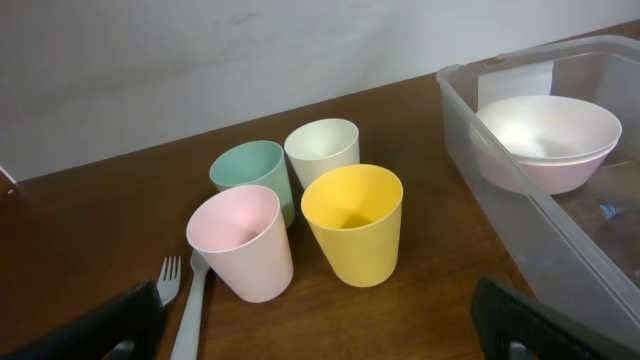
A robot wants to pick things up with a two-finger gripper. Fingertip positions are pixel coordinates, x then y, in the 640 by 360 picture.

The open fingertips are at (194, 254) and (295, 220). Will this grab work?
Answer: Yes

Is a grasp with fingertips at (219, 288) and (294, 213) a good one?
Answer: Yes

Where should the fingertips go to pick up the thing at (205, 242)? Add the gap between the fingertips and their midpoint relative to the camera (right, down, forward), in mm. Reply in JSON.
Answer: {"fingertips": [[194, 264], [291, 212]], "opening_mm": 90, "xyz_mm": [-65, 48, 276]}

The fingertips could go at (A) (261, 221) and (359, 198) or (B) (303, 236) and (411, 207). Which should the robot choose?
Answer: B

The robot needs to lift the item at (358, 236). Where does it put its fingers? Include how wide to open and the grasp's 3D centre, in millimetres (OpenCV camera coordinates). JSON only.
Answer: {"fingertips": [[303, 232], [411, 208]], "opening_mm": 90, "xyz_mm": [28, 32, 264]}

